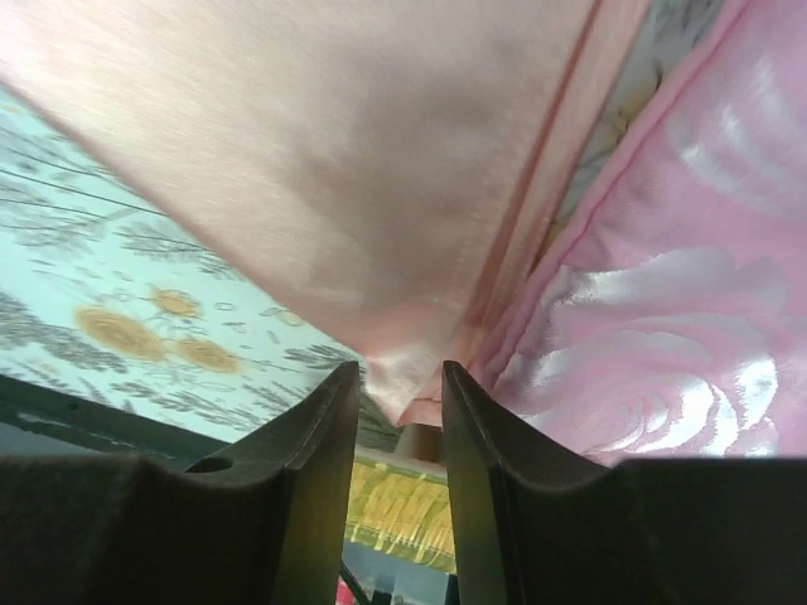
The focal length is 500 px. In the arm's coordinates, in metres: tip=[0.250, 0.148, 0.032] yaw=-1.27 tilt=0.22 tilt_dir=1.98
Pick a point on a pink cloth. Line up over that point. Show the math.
Pink cloth: at (653, 334)
Going straight down, the gripper lands at: (412, 322)
Gap right in the picture ≈ 0.065 m
Gap up in the picture ≈ 0.026 m, ignoring height (the point only appears below the landing spot because of the viewpoint)
Picture right, in the arm's axes = (cos(yaw), sin(yaw)) = (cos(-1.27), sin(-1.27)) = (0.296, -0.955)
Picture up, in the arm's axes = (-sin(yaw), cos(yaw)) = (0.955, 0.296)
Move = gap right × picture right + gap up × picture up = 0.065 × (0.296, -0.955) + 0.026 × (0.955, 0.296) = (0.044, -0.054) m
New position = tip + move = (0.250, 0.148) + (0.044, -0.054) = (0.294, 0.094) m
Length of the move = √(0.044² + (-0.054)²) = 0.070 m
Lined up before the move (within 0.02 m)? 0.070 ≥ 0.02, so no
